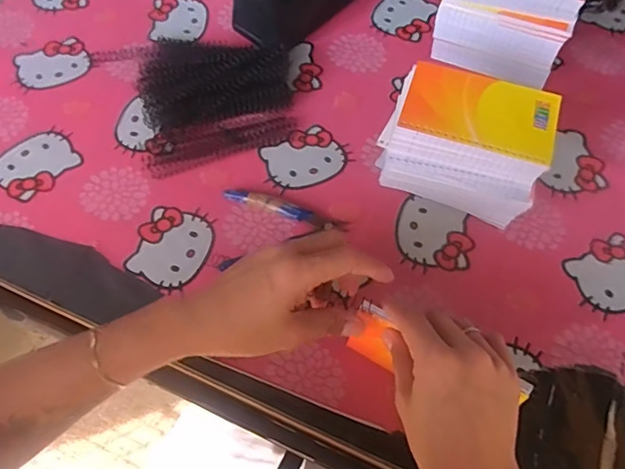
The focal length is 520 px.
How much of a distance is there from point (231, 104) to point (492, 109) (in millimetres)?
263

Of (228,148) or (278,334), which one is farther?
(228,148)

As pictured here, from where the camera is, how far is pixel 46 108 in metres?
0.577

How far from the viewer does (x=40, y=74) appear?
0.597m

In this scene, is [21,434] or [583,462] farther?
[583,462]

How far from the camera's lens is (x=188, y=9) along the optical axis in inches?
25.90

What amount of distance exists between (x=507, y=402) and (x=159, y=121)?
0.431m

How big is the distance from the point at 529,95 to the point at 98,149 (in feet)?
1.410

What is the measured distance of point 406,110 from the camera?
45.8cm

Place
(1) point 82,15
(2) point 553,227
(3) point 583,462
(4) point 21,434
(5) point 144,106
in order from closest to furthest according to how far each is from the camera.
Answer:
(4) point 21,434
(3) point 583,462
(2) point 553,227
(5) point 144,106
(1) point 82,15

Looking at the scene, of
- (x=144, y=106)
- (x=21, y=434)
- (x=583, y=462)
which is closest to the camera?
(x=21, y=434)

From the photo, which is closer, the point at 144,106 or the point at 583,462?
the point at 583,462

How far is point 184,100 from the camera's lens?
55.1 centimetres

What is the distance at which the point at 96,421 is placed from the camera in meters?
1.289

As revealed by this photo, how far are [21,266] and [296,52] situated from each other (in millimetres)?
376

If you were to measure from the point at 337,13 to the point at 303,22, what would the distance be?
6.5 centimetres

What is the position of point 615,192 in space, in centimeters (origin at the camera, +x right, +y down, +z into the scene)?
(30.8, -4.2, 52.9)

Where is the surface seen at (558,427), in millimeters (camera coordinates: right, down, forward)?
(202, 158, 429)

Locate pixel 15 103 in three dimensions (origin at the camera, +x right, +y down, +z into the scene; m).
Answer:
(-0.330, -0.145, 0.578)

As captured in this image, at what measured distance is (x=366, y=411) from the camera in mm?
426

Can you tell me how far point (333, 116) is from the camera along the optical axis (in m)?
0.573

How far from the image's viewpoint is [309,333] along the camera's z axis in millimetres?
360

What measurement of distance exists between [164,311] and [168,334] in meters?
0.017
